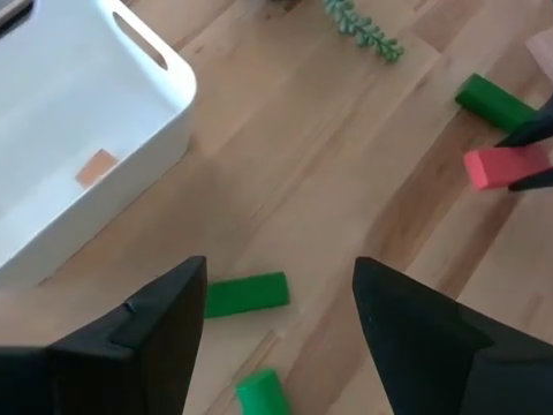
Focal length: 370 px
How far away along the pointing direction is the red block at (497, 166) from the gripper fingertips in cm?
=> Roughly 18.4 cm
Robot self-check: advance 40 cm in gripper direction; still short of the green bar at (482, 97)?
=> No
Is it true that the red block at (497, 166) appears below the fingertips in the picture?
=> No
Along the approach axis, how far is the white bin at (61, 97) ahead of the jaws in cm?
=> Roughly 22.1 cm
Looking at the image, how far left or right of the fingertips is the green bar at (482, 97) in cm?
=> Right: 19.1 cm
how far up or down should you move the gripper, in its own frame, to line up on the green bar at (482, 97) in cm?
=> Up: 3.8 cm
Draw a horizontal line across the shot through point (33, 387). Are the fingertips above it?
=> Yes
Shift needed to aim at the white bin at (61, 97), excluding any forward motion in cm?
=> Left: 16.8 cm, then up: 3.9 cm
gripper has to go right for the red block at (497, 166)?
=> Yes
